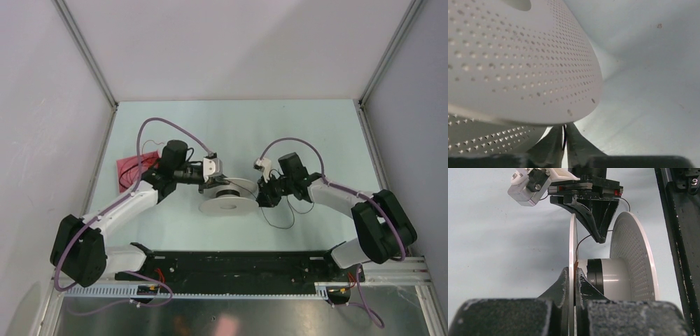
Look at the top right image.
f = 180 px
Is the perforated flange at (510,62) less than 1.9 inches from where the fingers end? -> Nope
